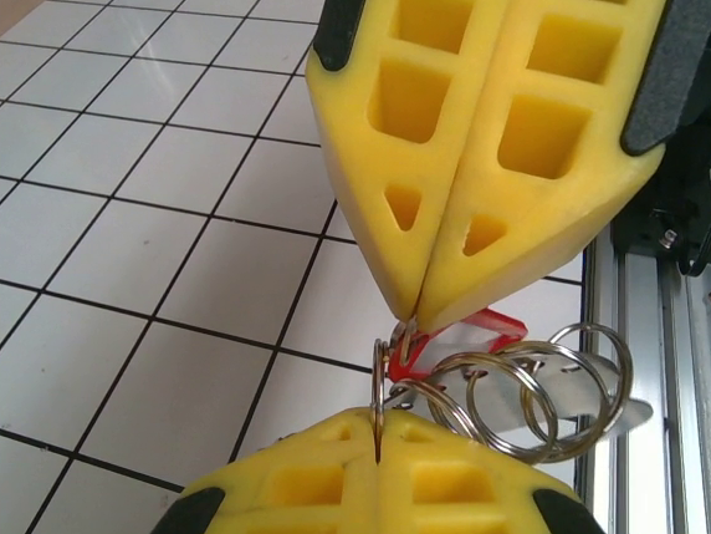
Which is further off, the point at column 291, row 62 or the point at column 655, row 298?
The point at column 291, row 62
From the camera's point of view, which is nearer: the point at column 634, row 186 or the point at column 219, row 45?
The point at column 634, row 186
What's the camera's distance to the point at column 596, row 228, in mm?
75 millimetres
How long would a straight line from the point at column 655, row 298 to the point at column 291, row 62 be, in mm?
420 millimetres
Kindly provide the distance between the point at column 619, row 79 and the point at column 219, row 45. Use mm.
584 millimetres
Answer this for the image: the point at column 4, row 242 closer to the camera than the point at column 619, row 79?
No
